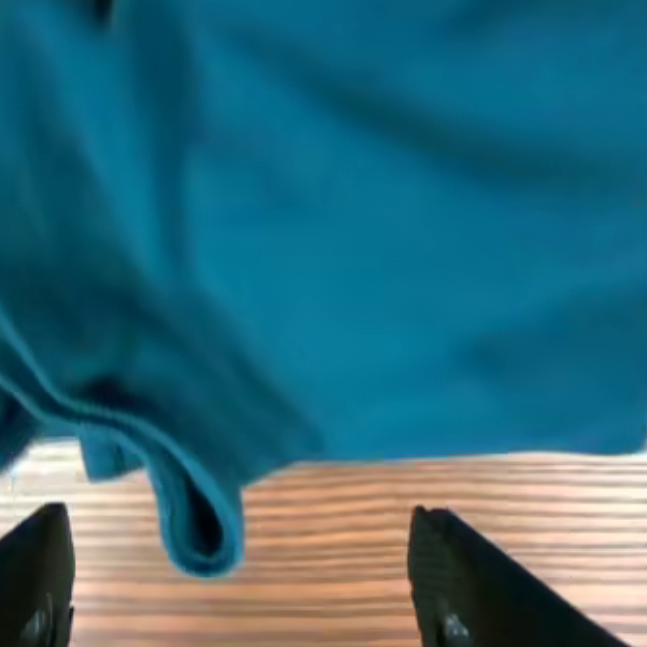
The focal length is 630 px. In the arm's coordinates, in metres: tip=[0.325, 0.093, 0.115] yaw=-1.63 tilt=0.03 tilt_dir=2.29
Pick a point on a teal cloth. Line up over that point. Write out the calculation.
Teal cloth: at (219, 217)
Spot straight below the gripper: (263, 294)
Offset right in the picture: about -0.012 m
Offset up in the picture: about 0.021 m
Picture right, in the arm's axes = (cos(yaw), sin(yaw)) = (cos(-1.63), sin(-1.63)) = (-0.059, -0.998)
Picture up, in the arm's axes = (-sin(yaw), cos(yaw)) = (0.998, -0.059)
Move = offset right * picture right + offset up * picture up = -0.012 * (-0.059, -0.998) + 0.021 * (0.998, -0.059) = (0.022, 0.011) m
Target = tip + move = (0.325, 0.093) + (0.022, 0.011) = (0.347, 0.104) m
Length of the move = sqrt(0.022^2 + 0.011^2) = 0.025 m
Lined up already (within 0.02 m)? 0.025 >= 0.02, so no
